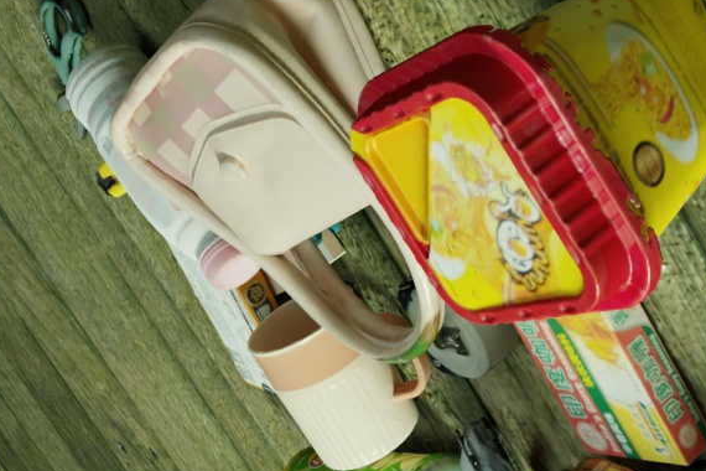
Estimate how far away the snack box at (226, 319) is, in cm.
86.1
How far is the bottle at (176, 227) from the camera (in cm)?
78.6
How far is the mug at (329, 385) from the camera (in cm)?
79.0
